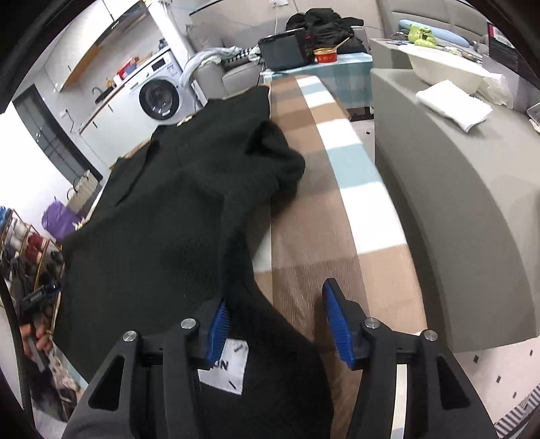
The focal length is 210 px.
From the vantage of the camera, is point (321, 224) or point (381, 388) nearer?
point (381, 388)

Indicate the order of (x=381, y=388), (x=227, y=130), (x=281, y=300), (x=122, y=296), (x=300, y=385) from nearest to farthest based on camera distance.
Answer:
(x=381, y=388) < (x=300, y=385) < (x=281, y=300) < (x=122, y=296) < (x=227, y=130)

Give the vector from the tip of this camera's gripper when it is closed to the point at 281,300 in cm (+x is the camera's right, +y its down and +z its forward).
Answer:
(0.0, 1.4, 2.1)

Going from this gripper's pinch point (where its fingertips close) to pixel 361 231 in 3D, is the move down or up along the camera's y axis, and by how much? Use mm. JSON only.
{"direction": "up", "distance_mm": 37}

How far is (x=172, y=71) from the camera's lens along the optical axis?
142.2cm

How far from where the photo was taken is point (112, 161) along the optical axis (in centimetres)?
234.1

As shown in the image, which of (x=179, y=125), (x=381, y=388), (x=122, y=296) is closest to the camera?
(x=381, y=388)

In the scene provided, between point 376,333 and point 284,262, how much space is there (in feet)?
0.345

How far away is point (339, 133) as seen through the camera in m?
0.242

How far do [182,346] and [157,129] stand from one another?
0.655 m

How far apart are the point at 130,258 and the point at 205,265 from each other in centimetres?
14.2

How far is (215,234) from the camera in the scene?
0.193 m

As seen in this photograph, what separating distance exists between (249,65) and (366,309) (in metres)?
1.963

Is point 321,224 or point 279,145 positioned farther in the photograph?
point 279,145

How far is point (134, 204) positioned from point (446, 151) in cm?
42.3

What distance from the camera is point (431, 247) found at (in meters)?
0.201

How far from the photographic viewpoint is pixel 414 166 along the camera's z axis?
21.3 centimetres

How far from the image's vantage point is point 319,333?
5.04 inches

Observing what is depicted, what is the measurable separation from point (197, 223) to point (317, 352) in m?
0.169

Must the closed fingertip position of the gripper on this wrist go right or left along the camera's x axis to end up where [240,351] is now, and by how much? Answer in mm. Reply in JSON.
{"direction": "left", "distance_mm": 29}

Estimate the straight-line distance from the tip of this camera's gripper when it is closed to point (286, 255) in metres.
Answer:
0.044

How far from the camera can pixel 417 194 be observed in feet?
0.730

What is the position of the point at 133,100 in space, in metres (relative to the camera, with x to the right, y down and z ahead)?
(-1.701, -1.539, 1.573)

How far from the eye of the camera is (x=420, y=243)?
0.235 meters

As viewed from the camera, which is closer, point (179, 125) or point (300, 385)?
point (300, 385)

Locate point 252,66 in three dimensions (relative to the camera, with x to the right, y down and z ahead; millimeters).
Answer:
(-232, -1415, 1332)

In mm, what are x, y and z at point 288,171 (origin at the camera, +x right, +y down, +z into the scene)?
(9, -63, 207)
